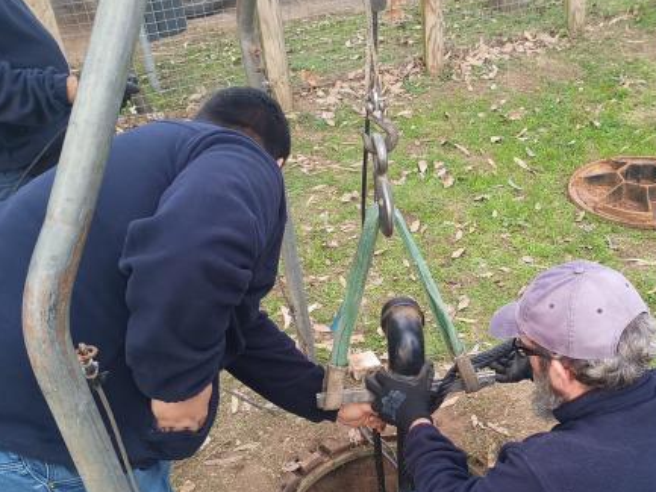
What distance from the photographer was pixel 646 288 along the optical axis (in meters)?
4.64

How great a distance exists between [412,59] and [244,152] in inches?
244

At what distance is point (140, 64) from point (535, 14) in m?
4.21

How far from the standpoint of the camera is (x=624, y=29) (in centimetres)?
824

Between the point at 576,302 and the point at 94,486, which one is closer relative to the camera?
the point at 94,486

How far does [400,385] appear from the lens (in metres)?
2.41

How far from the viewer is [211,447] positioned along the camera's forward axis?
3930 mm

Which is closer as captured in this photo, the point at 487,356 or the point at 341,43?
the point at 487,356

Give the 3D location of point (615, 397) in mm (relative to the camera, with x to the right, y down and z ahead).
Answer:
(754, 397, 2008)

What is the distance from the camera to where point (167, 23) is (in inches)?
293

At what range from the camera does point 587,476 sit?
1.86 m

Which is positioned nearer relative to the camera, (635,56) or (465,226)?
(465,226)

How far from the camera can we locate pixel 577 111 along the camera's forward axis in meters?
6.78

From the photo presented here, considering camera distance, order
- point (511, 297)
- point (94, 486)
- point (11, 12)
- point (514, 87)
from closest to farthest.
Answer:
point (94, 486) → point (11, 12) → point (511, 297) → point (514, 87)

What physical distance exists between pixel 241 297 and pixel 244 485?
202cm

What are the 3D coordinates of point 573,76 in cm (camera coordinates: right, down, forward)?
(234, -161, 743)

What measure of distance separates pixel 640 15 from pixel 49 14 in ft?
19.5

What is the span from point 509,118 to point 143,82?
3.41 metres

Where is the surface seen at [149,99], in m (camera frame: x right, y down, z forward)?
(-1.61, -1.33, 7.49)

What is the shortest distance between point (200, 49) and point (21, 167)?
5.24m

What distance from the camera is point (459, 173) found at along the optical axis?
606 cm

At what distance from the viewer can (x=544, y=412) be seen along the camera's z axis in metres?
2.25

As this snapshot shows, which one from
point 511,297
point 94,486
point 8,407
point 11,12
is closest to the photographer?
point 94,486
